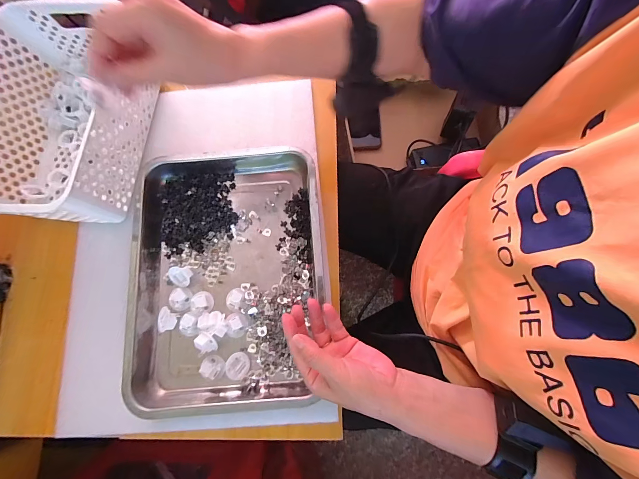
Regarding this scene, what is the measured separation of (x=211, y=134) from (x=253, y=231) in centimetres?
19.0

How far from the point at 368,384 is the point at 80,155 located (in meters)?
0.455

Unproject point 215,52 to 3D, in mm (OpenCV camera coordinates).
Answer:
(-100, -179, 276)

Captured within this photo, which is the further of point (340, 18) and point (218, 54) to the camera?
point (340, 18)

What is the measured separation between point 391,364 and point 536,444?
0.498 feet

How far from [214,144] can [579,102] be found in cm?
47.4

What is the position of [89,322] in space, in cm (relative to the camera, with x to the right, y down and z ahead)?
(-37.8, 13.7, 47.5)

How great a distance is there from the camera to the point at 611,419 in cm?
19.6

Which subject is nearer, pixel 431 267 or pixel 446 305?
pixel 446 305

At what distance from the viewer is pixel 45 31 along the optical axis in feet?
1.548

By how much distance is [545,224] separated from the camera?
22.8 centimetres

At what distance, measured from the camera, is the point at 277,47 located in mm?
303

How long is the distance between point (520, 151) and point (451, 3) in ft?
0.532

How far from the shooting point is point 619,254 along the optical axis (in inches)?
6.89

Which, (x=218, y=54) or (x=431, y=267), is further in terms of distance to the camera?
(x=431, y=267)

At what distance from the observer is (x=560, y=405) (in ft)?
0.743

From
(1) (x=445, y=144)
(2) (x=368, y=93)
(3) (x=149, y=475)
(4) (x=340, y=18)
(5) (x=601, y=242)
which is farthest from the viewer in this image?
(3) (x=149, y=475)

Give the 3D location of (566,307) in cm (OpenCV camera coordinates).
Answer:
(18.5, 5.1, 21.7)

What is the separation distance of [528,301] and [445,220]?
22.3 centimetres

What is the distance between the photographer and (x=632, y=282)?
0.167 metres

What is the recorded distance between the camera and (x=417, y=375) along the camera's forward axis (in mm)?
344

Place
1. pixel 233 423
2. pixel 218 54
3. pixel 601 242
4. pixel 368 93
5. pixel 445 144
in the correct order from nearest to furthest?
pixel 601 242, pixel 218 54, pixel 368 93, pixel 233 423, pixel 445 144

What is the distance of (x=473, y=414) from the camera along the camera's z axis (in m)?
0.313
